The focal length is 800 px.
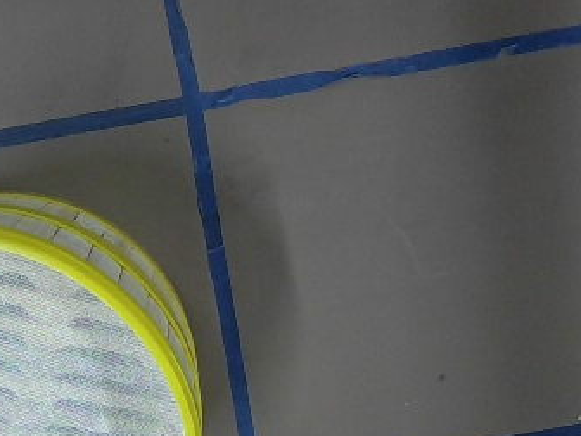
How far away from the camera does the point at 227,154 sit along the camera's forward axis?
0.461 m

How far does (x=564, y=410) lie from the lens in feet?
1.689

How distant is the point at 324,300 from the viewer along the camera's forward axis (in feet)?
1.583

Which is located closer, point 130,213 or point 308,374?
point 130,213

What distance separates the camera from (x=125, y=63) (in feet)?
1.461

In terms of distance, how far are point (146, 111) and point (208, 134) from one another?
0.121 feet

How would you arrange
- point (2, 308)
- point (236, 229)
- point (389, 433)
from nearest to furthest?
point (2, 308) → point (236, 229) → point (389, 433)

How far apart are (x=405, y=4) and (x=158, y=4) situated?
5.32 inches

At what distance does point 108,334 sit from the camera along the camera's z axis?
0.378 meters

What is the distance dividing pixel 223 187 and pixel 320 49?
3.65 inches

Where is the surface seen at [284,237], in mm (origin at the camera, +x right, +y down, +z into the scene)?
(-4, 12, 473)

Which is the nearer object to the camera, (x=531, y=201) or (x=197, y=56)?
(x=197, y=56)

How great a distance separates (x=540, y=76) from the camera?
1.570ft

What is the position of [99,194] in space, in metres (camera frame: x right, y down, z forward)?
(-0.109, -0.014, 0.454)

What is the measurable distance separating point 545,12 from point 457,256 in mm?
142

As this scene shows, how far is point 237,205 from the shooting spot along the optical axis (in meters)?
0.466

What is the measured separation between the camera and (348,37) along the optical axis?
460 millimetres

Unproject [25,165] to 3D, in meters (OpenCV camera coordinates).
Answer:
(-0.150, -0.030, 0.446)

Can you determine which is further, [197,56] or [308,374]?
[308,374]

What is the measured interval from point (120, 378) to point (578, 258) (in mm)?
283

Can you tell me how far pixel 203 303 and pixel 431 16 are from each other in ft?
0.673

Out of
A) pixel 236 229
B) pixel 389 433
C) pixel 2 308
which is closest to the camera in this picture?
pixel 2 308

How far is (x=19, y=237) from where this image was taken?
0.334 meters
